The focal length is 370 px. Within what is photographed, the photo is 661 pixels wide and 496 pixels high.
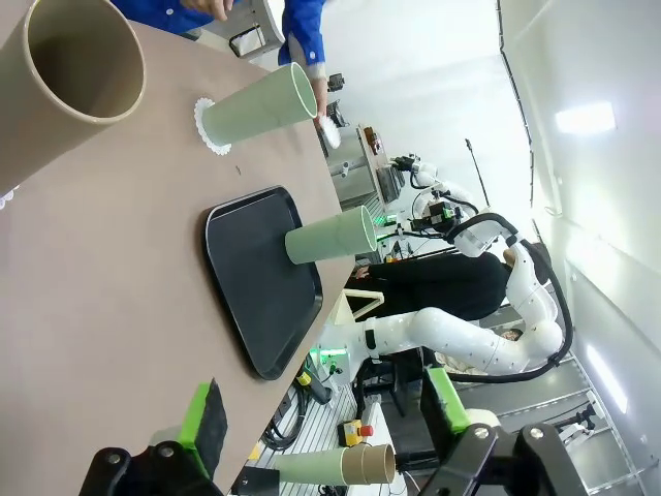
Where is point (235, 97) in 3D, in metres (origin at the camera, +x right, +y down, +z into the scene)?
(-0.133, -0.223, 0.497)

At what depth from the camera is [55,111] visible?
124 millimetres

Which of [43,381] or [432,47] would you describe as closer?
[43,381]

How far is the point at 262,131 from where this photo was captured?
529mm

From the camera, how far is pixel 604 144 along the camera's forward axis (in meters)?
2.262

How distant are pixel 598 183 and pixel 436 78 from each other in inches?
64.54

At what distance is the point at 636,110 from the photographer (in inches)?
67.26

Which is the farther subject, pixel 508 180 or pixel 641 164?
pixel 508 180

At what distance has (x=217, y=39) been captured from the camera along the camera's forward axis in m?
2.446

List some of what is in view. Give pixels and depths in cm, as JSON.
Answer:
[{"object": "tan cup", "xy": [72, 82], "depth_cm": 18.6}]

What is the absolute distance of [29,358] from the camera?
20.7cm

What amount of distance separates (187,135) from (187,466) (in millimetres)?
474

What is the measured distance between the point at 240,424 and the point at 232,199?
1.022 feet

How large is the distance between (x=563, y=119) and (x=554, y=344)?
2.879 meters

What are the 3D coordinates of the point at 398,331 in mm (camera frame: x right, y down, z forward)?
(195, 220, 1022)

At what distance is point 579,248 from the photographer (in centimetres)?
318.4

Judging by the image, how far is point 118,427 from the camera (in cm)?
26.8
